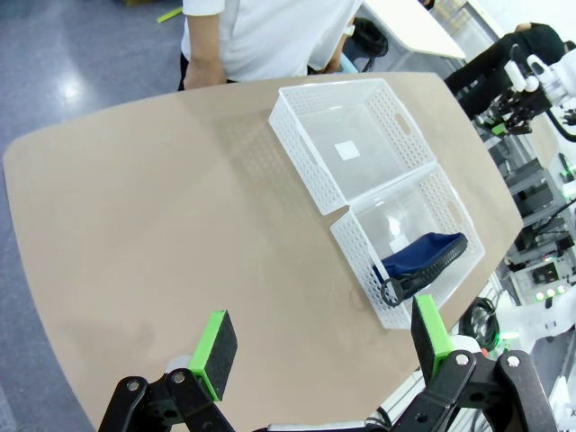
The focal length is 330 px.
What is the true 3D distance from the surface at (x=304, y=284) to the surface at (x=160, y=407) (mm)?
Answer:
389
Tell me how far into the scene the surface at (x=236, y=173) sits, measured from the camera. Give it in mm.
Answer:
486
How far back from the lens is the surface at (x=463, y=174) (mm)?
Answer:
796
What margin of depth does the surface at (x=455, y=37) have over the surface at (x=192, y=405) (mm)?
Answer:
3330
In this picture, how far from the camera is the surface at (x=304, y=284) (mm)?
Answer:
470
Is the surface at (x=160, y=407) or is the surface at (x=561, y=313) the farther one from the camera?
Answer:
surface at (x=561, y=313)
